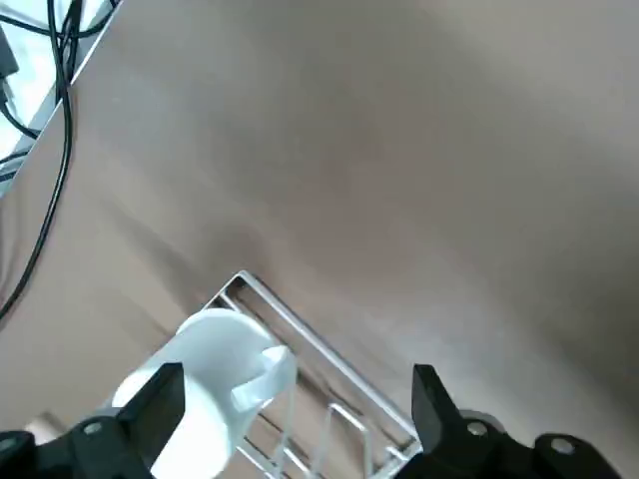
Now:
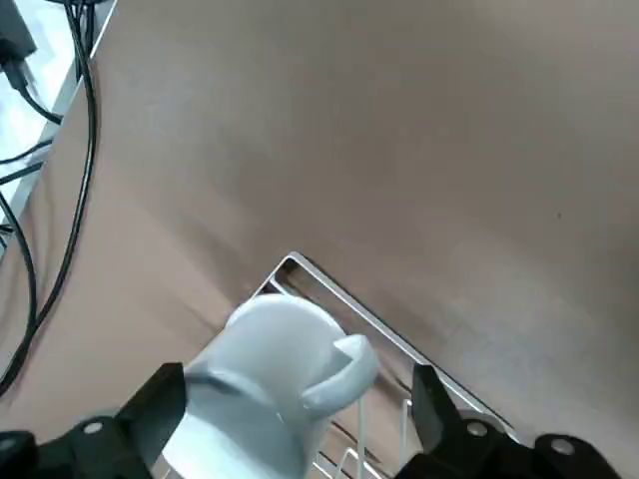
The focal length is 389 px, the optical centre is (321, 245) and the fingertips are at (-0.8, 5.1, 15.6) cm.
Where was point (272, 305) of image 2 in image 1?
[216, 317]
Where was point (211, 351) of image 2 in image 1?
[162, 355]
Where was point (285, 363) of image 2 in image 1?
[224, 366]
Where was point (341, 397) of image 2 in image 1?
[262, 395]
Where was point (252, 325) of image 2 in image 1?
[199, 333]
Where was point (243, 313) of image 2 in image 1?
[192, 322]
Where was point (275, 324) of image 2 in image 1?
[218, 333]
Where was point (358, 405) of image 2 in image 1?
[290, 405]
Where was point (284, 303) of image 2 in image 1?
[226, 316]
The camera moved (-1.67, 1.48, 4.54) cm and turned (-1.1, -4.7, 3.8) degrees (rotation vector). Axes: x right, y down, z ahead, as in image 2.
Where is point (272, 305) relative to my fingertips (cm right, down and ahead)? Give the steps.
In image 1: (216, 317)
Lens distortion: small
Without the rotation = (216, 317) rotated by (1.1, 4.7, -3.8) degrees = (254, 314)
Parallax in x = 254 - 272 = -18 px
Pixels from centre = 254 - 321 = -67 px
Depth = (focal length * move right - pixels from centre * move ahead) / parallax = (389 * (-1.67) - (-67) * 4.54) / (-18) = (-649.63 - (-304.18)) / (-18) = -345.45 / (-18) = 19.2 cm
Right of the camera = (x - centre x) * depth / focal length = (272 - 321) * 19.2 / 389 = -2.4 cm
Down from the camera = (y - centre y) * depth / focal length = (305 - 245) * 19.2 / 389 = 3.0 cm
Offset = (right, down, depth) - fingertips = (-2.4, 3.0, 19.2) - (-0.8, 5.1, 15.6) = (-1.6, -2.1, 3.6) cm
Between the fingers? no
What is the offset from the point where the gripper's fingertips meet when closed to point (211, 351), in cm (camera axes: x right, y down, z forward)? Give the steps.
In image 1: (162, 355)
Lens distortion: small
Without the rotation = (162, 355) rotated by (1.1, 4.7, -3.8) degrees = (206, 353)
Parallax in x = 206 - 211 = -5 px, too small to triangulate
Depth by eye ~ 15.9 cm
Right of the camera = (x - centre x) * depth / focal length = (211 - 321) * 15.9 / 389 = -4.5 cm
Down from the camera = (y - centre y) * depth / focal length = (351 - 245) * 15.9 / 389 = 4.3 cm
Offset = (right, down, depth) - fingertips = (-4.5, 4.3, 15.9) - (-0.8, 5.1, 15.6) = (-3.7, -0.8, 0.3) cm
Between the fingers? maybe
